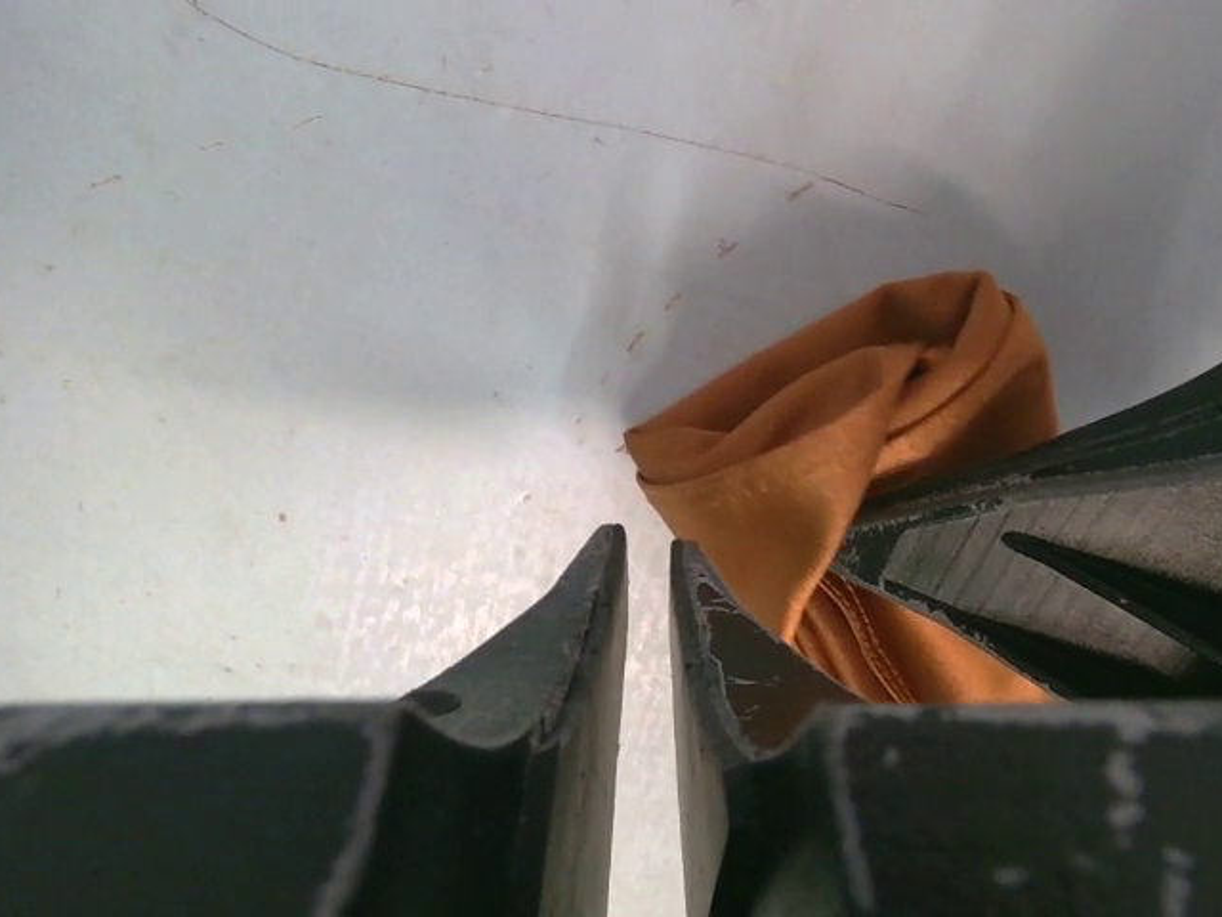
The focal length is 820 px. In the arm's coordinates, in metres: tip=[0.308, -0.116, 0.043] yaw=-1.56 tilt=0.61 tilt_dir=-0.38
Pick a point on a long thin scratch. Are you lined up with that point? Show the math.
Long thin scratch: at (554, 115)
Spot straight below the gripper: (603, 493)
Gap right in the picture ≈ -0.007 m
Gap up in the picture ≈ 0.077 m
Picture right, in the arm's axes = (cos(yaw), sin(yaw)) = (cos(-1.56), sin(-1.56)) = (0.011, -1.000)
Picture up, in the arm's axes = (-sin(yaw), cos(yaw)) = (1.000, 0.011)
Move = gap right · picture right + gap up · picture up = -0.007 · (0.011, -1.000) + 0.077 · (1.000, 0.011) = (0.077, 0.008) m
New position = tip + move = (0.308, -0.116) + (0.077, 0.008) = (0.385, -0.108) m
Length of the move = √(0.077² + 0.008²) = 0.077 m
Lined up (within 0.02 m)? 0.077 ≥ 0.02, so no
